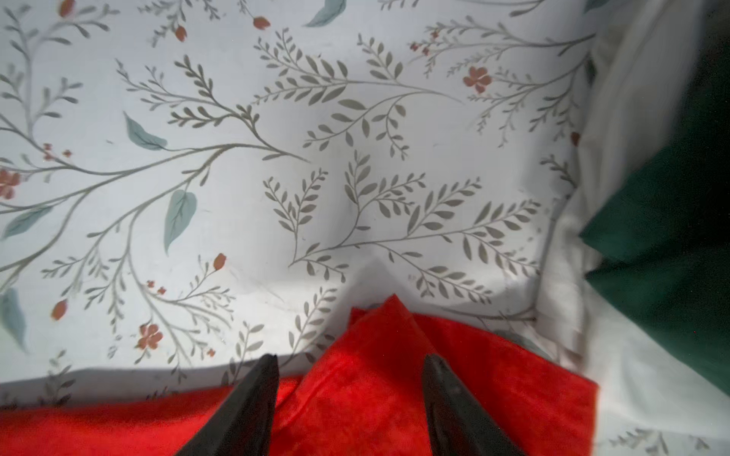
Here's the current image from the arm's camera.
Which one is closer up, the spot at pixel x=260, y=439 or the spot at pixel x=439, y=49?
the spot at pixel x=260, y=439
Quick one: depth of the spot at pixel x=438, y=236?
5.6 inches
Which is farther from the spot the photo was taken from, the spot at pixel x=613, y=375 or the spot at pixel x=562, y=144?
the spot at pixel x=562, y=144
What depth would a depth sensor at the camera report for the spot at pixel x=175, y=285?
5.3 inches
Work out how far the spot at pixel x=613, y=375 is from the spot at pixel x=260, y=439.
5.9 inches
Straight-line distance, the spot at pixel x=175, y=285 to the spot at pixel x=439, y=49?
7.4 inches
